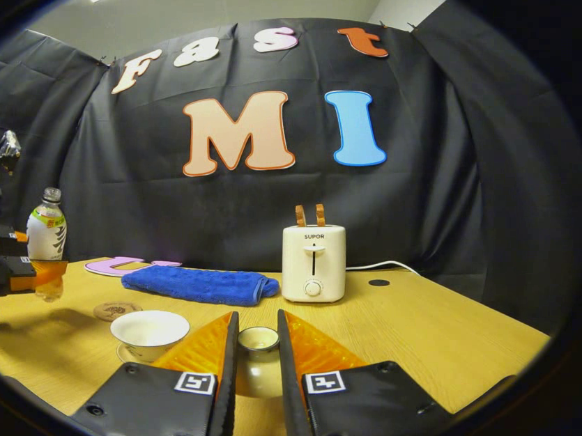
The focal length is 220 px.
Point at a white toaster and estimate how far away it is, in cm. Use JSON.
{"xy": [314, 244], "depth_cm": 41.6}
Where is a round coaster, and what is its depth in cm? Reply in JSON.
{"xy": [106, 311], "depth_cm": 31.6}
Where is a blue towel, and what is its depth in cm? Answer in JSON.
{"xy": [218, 287], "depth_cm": 47.9}
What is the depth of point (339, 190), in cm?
69.2
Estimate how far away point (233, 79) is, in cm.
73.3
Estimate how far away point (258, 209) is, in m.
0.754
